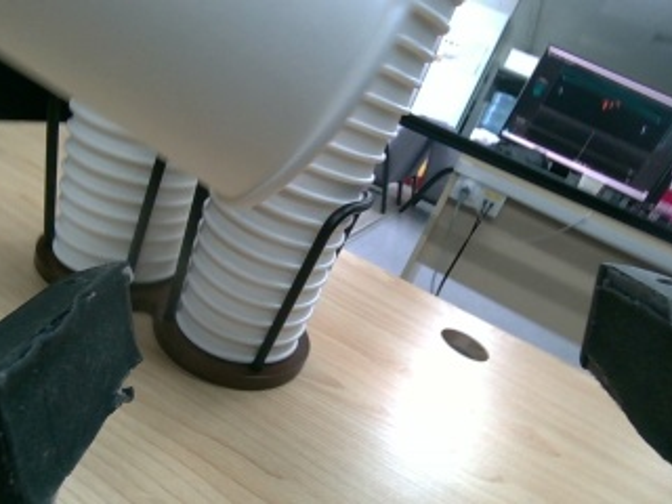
Question: how far apart pixel <118, 85> and pixel <607, 439>
(in centimeters)
Answer: 45.7 cm

Question: Could you estimate how far pixel <118, 85> is from the camera (centimeters)?
Answer: 8.8 cm

Question: Between pixel <502, 232> and pixel <187, 49>, what's the distance (centimeters)?
Answer: 160.0 cm

Question: Find how much deeper pixel <607, 439> is than pixel <187, 49> in this image. (in centimeters)
Answer: 31.4 cm

Question: Please compute the straight-line distance between pixel <542, 318> and pixel <355, 206>. (in centimeters)
Answer: 154.4 cm

Question: Now determine: pixel <542, 318> or pixel <355, 206>, which is farther from the camera?
Answer: pixel <542, 318>

Question: distance from camera to pixel <494, 211> (centimeters)?
Answer: 154.8 cm

Question: So how far away from us is pixel <502, 232> in this picture (centimeters)?
Answer: 156.9 cm

